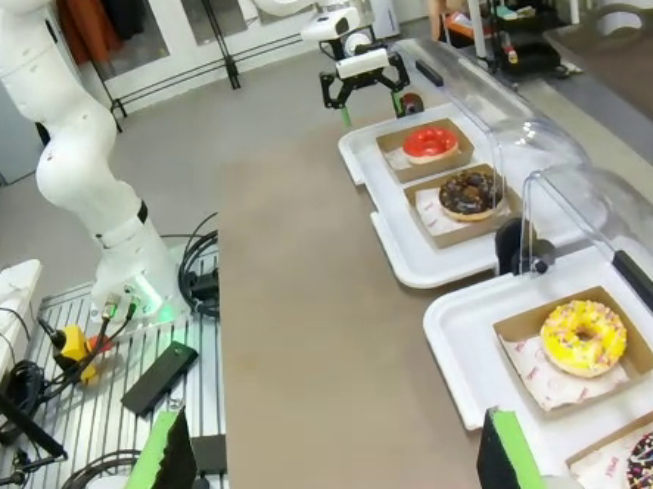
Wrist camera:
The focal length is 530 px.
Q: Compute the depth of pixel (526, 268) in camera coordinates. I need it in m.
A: 0.607
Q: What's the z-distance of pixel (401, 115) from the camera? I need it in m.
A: 0.997
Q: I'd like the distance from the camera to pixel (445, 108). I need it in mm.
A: 1004
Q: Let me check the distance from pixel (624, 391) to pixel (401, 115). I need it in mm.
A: 671
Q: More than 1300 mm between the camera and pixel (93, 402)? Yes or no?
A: no
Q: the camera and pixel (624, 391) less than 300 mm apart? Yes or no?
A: no
